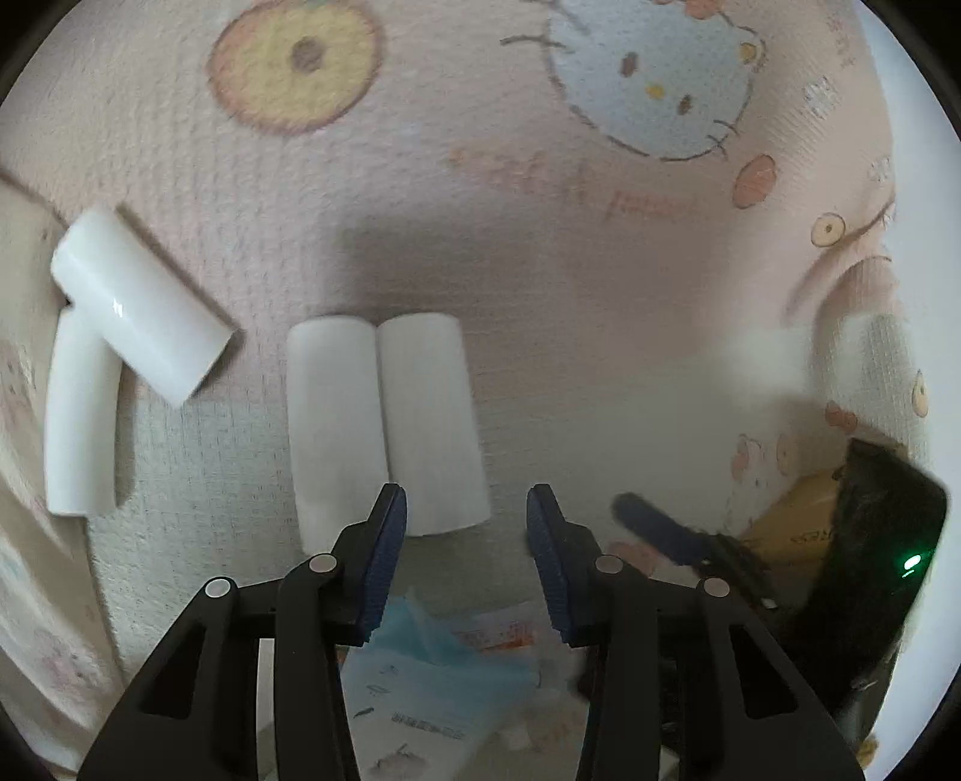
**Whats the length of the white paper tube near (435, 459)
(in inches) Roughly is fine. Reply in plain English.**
The object referred to as the white paper tube near (435, 459) is roughly 4 inches long.

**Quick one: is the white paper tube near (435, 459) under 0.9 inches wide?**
nope

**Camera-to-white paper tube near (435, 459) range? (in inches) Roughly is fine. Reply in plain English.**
In camera coordinates, the white paper tube near (435, 459) has a depth of 6 inches.

